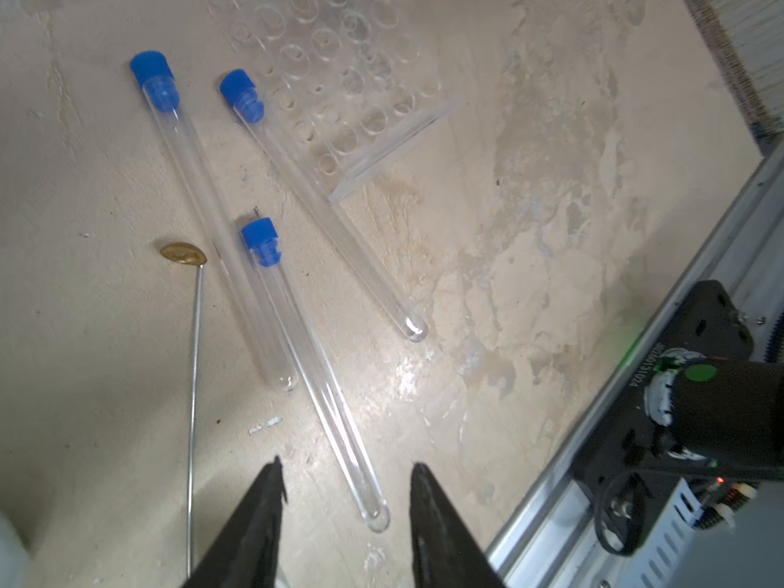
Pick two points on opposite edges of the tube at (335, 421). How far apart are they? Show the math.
Actual span ≈ 16.7 cm
Endpoints: (253, 221), (381, 531)
Span in pixels = √((381 − 253)² + (531 − 221)²) = 335 px
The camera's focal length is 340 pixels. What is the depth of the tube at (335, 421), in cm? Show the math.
Depth = focal length × actual span ÷ span in pixels = 340 × 16.7 ÷ 335 = 16.9 cm
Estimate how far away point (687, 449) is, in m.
0.22
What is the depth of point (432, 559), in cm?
6.9
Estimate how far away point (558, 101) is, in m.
0.24
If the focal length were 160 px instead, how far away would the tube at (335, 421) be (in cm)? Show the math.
Depth = focal length × actual span ÷ span in pixels = 160 × 16.7 ÷ 335 = 8.0 cm
